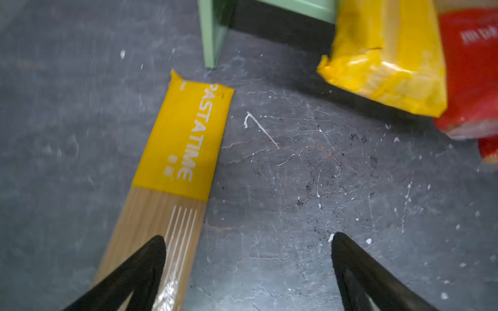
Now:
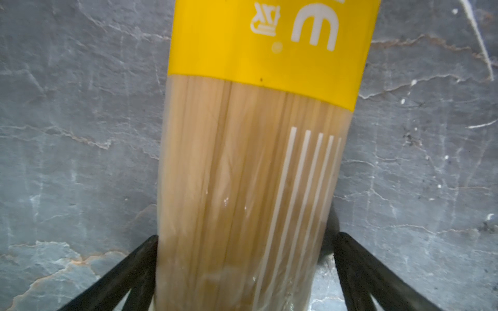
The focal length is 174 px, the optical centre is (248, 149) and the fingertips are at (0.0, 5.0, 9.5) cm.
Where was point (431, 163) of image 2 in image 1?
[269, 181]
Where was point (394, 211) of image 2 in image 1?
[261, 204]
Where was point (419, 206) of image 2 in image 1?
[270, 200]
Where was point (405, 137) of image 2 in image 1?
[256, 173]
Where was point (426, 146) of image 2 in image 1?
[265, 175]
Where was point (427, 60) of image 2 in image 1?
[255, 146]
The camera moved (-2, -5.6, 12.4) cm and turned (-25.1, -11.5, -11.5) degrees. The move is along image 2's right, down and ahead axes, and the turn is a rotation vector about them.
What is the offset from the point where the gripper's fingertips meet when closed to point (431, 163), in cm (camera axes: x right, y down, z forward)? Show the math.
Match in image 1: (269, 181)
Lens distortion: small
With the camera's turn undone = (269, 181) rotated by (25.1, 11.5, 11.5) degrees = (307, 111)
Disparity in x = 307 - 431 = -124 px
Pixels from centre = 307 - 248 = 59 px
Depth = (focal length · move right - pixels from centre · move ahead) / disparity = (174 · (-2) - 59 · 12.4) / (-124) = (-348 - 731.6) / (-124) = -1079.6 / (-124) = 8.7 cm
Right of the camera = (x - centre x) · depth / focal length = (431 - 248) · 8.7 / 174 = 9.2 cm
Down from the camera = (y - centre y) · depth / focal length = (163 - 149) · 8.7 / 174 = 0.7 cm
From the fingertips = (right, down, depth) - fingertips = (9.2, 0.7, 8.7) - (0.0, 5.0, 9.5) = (9.2, -4.3, -0.8) cm
Between the fingers? no
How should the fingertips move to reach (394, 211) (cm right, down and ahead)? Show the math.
Match in image 1: (261, 204)
Lens distortion: small
With the camera's turn undone = (261, 204) rotated by (25.1, 11.5, 11.5) degrees = (293, 132)
Disparity in x = 293 - 394 = -101 px
Pixels from centre = 293 - 248 = 45 px
Depth = (focal length · move right - pixels from centre · move ahead) / disparity = (174 · (-2) - 45 · 12.4) / (-101) = (-348 - 558) / (-101) = -906 / (-101) = 9.0 cm
Right of the camera ≈ 7.5 cm
Down from the camera ≈ 3.0 cm
From the fingertips = (right, down, depth) - fingertips = (7.5, 3.0, 9.0) - (0.0, 5.0, 9.5) = (7.5, -2.0, -0.5) cm
Between the fingers? no
